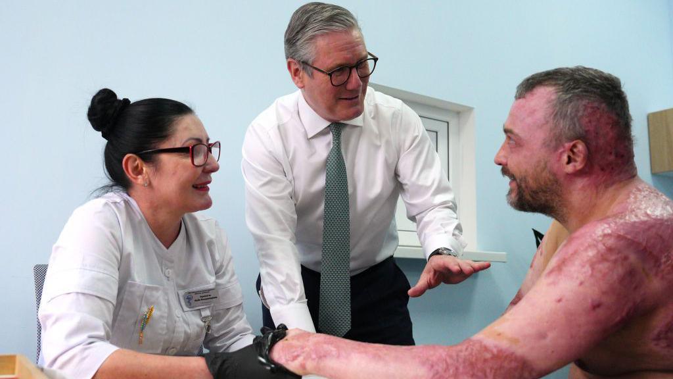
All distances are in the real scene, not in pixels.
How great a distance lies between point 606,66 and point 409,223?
2002 mm

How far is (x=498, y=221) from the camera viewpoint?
3.62 meters

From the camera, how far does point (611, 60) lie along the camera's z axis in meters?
4.37

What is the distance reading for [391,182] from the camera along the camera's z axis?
2113mm

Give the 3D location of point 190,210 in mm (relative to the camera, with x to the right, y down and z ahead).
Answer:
(-395, 58, 1702)

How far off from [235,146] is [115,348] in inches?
54.0

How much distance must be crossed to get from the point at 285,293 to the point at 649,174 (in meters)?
3.66

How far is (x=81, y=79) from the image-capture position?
2283mm

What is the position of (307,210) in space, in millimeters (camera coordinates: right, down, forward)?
(-96, 70, 2068)

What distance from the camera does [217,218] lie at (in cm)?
251

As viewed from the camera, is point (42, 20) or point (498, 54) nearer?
point (42, 20)

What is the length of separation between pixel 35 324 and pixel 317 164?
1098 mm

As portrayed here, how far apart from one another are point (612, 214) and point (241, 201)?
166 cm

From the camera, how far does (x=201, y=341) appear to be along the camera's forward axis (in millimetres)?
1734

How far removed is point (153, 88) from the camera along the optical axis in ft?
7.98

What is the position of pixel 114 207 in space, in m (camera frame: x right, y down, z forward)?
(-0.56, 0.05, 1.59)

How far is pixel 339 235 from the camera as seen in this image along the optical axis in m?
1.95

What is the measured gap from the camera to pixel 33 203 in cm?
215

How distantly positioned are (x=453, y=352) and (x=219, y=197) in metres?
1.61

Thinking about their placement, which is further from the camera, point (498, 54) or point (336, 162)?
point (498, 54)

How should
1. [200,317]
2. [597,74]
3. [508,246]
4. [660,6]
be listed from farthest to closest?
[660,6]
[508,246]
[200,317]
[597,74]

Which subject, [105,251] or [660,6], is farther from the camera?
[660,6]

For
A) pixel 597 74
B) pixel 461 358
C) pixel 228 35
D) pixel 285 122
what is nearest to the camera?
pixel 461 358
